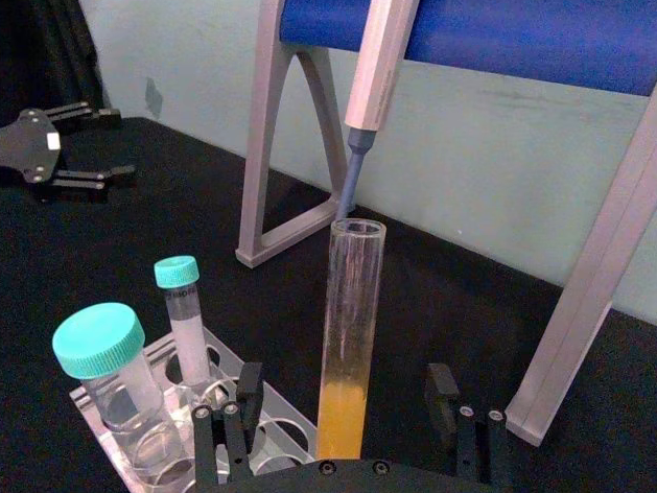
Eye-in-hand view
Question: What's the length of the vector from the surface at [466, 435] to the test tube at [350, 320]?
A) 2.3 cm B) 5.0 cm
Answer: B) 5.0 cm

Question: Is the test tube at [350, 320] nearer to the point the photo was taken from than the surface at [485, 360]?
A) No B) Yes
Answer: B) Yes

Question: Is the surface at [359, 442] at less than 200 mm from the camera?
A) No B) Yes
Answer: B) Yes

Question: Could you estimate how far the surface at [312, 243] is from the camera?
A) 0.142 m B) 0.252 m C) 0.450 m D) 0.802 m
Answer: C) 0.450 m

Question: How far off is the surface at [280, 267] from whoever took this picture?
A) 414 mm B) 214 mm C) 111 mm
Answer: A) 414 mm

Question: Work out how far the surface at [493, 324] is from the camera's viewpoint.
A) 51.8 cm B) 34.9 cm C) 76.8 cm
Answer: B) 34.9 cm

